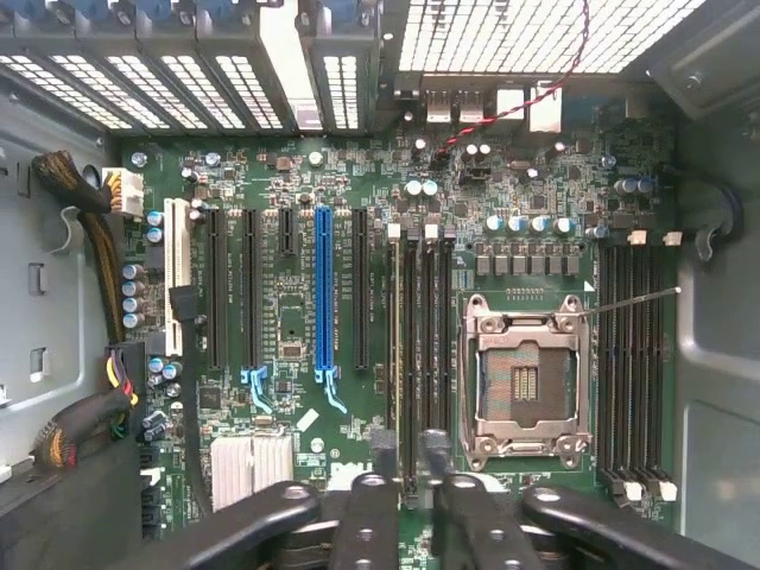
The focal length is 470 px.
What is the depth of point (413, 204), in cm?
27.2
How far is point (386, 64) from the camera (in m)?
0.222
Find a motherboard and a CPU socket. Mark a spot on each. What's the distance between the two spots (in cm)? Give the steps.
Motherboard: at (298, 309), depth ≈ 27.1 cm
CPU socket: at (521, 380), depth ≈ 27.3 cm
Gap across the image ≈ 13.7 cm
Depth gap = 27.3 - 27.1 = 0.2 cm
Straight-line distance = √(gap across the image² + depth gap²) = √(13.7² + 0.2²) = 13.7 cm
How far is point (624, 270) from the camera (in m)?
0.273
